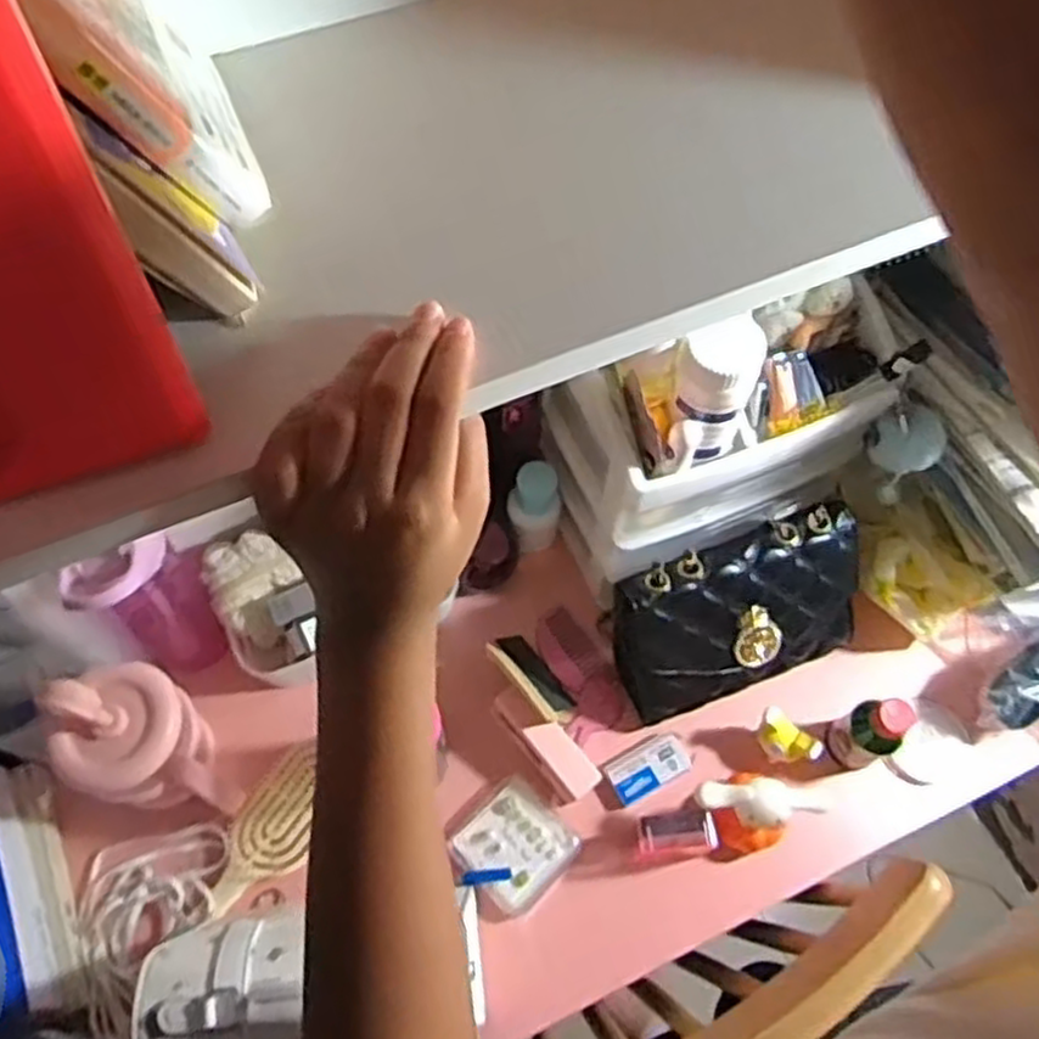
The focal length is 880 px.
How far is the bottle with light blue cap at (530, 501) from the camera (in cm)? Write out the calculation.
Edges: (527, 462), (540, 551)
True size: about 7.9 cm
Apparent size = sqrt((540 - 527)^2 + (551 - 462)^2) = 90 px
Depth = focal length * true size / apparent size = 880 * 7.9 / 90 = 77.2 cm
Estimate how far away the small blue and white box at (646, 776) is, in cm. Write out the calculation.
Edges: (600, 797), (686, 747)
True size: about 8.4 cm
Apparent size = sqrt((686 - 600)^2 + (797 - 747)^2) = 99 px
Depth = focal length * true size / apparent size = 880 * 8.4 / 99 = 74.7 cm
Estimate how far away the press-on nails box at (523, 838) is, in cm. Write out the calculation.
Edges: (557, 813), (480, 890)
True size: about 8.8 cm
Apparent size = sqrt((557 - 480)^2 + (890 - 813)^2) = 109 px
Depth = focal length * true size / apparent size = 880 * 8.8 / 109 = 71.0 cm
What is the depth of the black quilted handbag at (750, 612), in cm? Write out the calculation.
Edges: (613, 658), (859, 560)
True size: about 22.0 cm
Apparent size = sqrt((859 - 613)^2 + (658 - 560)^2) = 265 px
Depth = focal length * true size / apparent size = 880 * 22.0 / 265 = 73.1 cm
